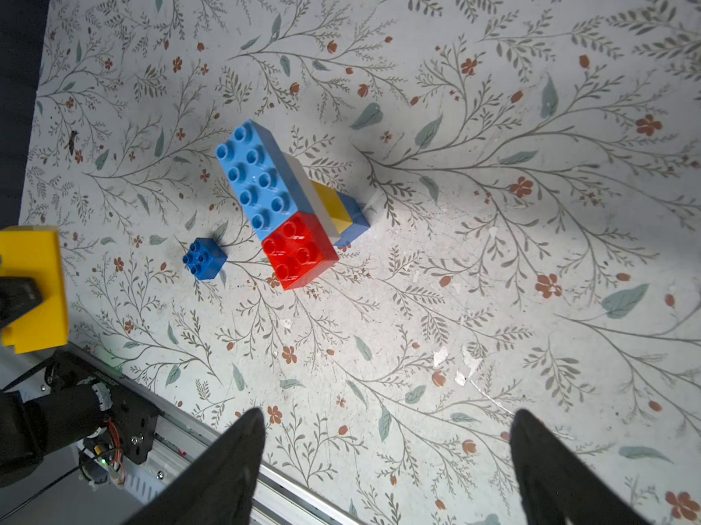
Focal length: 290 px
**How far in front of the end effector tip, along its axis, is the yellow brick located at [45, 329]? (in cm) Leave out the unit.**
6.1

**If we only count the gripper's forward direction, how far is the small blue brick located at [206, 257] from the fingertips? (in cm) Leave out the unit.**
21.5

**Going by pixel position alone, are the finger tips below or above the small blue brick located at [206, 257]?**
Below

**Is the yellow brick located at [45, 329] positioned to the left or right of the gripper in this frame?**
left

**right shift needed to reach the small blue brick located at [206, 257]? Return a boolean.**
False

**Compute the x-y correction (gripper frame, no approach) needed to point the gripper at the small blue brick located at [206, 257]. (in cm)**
left: 19.7, down: 5.2

